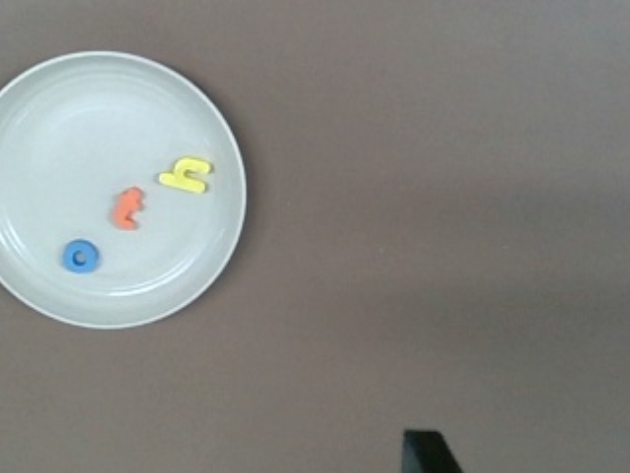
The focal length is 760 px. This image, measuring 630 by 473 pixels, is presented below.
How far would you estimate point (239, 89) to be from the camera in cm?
53.5

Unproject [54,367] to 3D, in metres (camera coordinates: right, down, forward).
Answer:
(-0.200, 0.100, 0.578)

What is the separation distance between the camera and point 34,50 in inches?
20.11

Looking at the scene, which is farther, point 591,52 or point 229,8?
point 591,52

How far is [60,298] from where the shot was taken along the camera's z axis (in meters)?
0.551

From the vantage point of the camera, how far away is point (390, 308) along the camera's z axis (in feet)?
1.945

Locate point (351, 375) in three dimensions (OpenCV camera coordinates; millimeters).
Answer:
(27, 106, 604)

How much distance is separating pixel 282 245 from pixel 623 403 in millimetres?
298

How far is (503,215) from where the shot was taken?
1.908ft

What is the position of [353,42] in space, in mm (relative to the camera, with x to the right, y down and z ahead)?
(27, -137, 534)

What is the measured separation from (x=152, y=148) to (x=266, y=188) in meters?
0.088

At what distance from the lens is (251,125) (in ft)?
1.780

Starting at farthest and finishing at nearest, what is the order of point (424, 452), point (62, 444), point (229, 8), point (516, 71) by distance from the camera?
point (62, 444), point (516, 71), point (229, 8), point (424, 452)

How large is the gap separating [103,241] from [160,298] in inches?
2.33

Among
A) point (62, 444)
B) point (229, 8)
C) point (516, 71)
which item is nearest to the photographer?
point (229, 8)

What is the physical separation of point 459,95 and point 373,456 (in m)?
0.289

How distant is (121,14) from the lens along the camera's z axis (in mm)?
511

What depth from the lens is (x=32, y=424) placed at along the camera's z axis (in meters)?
0.589

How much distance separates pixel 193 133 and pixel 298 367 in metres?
0.199

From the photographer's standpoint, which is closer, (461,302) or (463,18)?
(463,18)

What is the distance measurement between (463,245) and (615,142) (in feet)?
0.433

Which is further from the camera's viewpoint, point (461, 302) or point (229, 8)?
point (461, 302)

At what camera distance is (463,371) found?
613mm
